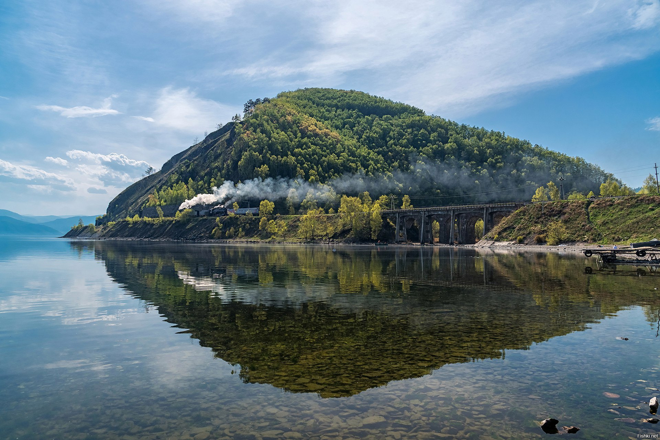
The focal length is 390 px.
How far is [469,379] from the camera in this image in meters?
14.9

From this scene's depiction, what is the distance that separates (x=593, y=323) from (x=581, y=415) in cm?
1409

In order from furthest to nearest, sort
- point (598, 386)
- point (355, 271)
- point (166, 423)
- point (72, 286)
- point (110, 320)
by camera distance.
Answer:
point (355, 271)
point (72, 286)
point (110, 320)
point (598, 386)
point (166, 423)

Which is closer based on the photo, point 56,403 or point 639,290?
point 56,403

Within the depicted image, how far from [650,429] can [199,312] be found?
25.2 metres

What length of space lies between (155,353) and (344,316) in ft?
38.9

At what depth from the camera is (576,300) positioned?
99.8 ft

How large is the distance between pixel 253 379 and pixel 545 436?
995 centimetres

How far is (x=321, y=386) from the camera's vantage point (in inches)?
565

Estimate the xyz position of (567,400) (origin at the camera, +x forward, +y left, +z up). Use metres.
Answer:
(12.88, -7.80, -5.94)

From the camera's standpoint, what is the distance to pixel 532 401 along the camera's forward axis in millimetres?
12836

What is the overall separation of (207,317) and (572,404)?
2132 cm

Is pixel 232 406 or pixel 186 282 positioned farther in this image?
pixel 186 282

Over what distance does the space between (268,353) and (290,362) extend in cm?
170

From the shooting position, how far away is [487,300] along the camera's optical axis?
103 ft

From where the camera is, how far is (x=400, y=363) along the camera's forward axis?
16.7 meters

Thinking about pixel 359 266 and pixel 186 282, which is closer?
pixel 186 282

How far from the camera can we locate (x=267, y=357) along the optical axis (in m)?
17.7

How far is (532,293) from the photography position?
34.1 metres

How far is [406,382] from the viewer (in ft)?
48.1

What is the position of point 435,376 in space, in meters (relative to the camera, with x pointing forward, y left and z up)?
(15.18, -4.10, -6.09)

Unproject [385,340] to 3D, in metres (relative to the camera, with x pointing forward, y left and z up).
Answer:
(20.20, -2.85, -6.24)

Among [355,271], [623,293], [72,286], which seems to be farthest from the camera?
[355,271]
